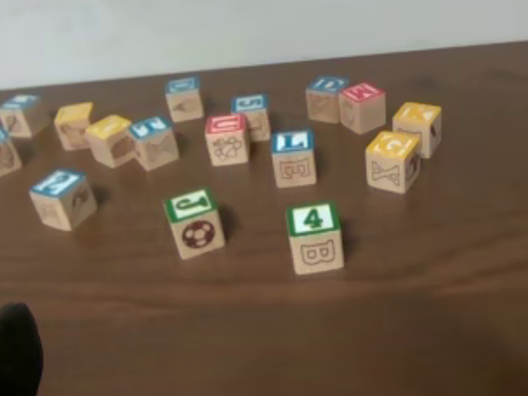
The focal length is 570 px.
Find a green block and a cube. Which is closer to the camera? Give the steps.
Green block: at (311, 219), depth ≈ 33.3 cm
Cube: at (65, 202), depth ≈ 39.1 cm
Depths: 33.3 < 39.1
Answer: green block
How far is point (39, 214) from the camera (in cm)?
40.3
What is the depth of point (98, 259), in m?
0.371
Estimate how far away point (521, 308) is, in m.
0.301
